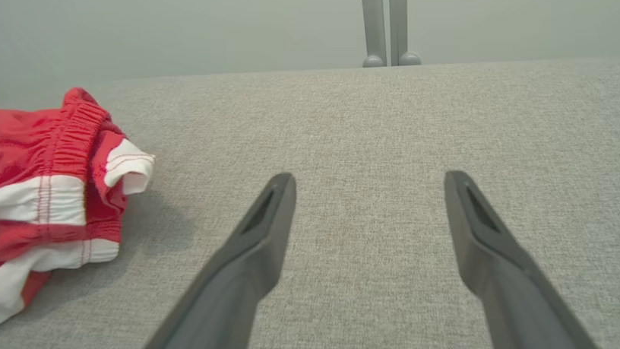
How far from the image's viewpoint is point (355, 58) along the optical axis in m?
0.696

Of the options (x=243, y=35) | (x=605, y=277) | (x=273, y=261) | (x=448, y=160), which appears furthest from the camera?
(x=243, y=35)

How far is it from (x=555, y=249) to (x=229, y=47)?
68.4 centimetres

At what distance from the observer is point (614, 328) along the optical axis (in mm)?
150

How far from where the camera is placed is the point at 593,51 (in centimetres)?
58.2

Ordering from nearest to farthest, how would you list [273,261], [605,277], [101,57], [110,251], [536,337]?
1. [536,337]
2. [273,261]
3. [605,277]
4. [110,251]
5. [101,57]

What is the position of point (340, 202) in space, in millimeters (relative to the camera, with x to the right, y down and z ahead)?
(20, 17, 231)

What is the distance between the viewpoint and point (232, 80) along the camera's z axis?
41.6 cm

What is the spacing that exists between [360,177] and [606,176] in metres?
0.153

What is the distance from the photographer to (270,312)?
7.37 inches

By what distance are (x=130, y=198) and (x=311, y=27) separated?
51.1cm

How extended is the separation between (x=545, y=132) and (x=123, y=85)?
43.4cm

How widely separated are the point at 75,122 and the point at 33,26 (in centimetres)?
77.5

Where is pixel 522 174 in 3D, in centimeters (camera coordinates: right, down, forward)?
(13.4, 0.1, 22.2)

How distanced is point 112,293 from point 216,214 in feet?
0.220

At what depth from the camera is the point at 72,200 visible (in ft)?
0.633

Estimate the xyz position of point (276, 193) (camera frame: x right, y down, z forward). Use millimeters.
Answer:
(-8, 5, 100)

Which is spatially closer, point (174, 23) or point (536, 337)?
point (536, 337)

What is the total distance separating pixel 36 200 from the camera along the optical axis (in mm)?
189

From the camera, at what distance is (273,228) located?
0.090m

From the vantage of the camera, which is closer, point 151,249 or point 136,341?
point 136,341

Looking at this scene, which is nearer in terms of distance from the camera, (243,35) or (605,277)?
(605,277)

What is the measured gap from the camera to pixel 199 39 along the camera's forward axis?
0.739m
